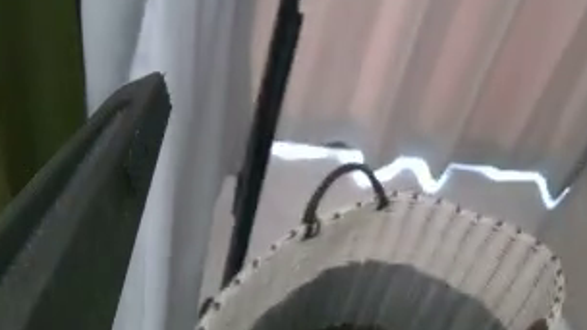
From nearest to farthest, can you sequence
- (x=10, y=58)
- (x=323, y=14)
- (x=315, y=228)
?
(x=10, y=58)
(x=315, y=228)
(x=323, y=14)

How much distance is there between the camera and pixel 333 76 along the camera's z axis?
159.0 centimetres

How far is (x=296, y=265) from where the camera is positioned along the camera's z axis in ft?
2.861

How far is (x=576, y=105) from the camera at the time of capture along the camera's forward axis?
5.636ft

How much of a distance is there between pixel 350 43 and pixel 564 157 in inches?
31.29

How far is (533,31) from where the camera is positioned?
153.3cm

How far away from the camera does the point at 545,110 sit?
68.04 inches

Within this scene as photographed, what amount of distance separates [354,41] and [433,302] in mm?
719

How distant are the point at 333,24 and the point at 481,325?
784 millimetres

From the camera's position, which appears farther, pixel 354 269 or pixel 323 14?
pixel 323 14

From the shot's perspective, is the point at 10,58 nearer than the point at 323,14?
Yes

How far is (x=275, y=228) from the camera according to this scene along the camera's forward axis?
1494mm

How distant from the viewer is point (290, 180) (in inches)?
64.04

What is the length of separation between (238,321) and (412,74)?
968mm

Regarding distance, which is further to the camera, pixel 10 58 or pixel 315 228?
pixel 315 228

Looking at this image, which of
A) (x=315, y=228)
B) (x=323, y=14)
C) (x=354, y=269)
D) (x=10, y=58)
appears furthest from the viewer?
(x=323, y=14)

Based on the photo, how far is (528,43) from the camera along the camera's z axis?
61.32 inches

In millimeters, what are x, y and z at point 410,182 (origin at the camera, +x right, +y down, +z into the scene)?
(332, 48, 1746)

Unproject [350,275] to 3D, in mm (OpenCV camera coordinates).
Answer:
(94, 174, 1011)

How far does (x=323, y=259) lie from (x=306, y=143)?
0.835 meters

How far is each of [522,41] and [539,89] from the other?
0.190 m

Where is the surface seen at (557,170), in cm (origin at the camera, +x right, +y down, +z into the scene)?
(80.8, 1.9, 184.7)

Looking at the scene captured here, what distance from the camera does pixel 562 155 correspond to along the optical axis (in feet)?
5.994
